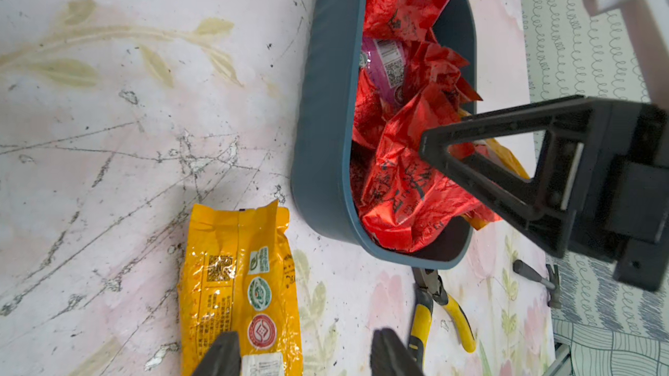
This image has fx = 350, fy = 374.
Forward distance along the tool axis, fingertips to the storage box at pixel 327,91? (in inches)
About 6.3 inches

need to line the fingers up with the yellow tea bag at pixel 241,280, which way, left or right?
Left

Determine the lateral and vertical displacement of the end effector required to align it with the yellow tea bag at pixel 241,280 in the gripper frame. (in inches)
Left 1.3 inches; down 2.1 inches

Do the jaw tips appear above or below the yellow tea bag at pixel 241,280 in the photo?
Below

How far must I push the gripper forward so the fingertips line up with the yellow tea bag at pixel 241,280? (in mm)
About 74 millimeters

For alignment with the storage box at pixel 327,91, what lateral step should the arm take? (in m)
Right 0.014 meters

